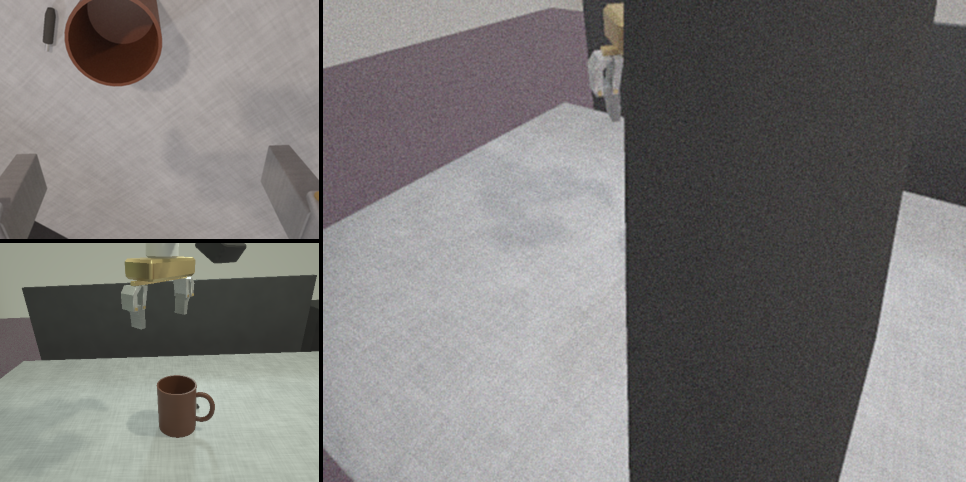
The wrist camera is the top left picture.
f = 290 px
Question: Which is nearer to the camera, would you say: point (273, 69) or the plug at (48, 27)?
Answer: plug at (48, 27)

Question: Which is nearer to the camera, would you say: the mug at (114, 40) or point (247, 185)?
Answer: mug at (114, 40)

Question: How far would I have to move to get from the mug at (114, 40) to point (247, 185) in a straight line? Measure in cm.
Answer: 31.9

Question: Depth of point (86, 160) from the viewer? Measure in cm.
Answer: 43.8

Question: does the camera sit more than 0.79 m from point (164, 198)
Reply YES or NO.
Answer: NO

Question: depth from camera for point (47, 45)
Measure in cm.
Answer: 32.3

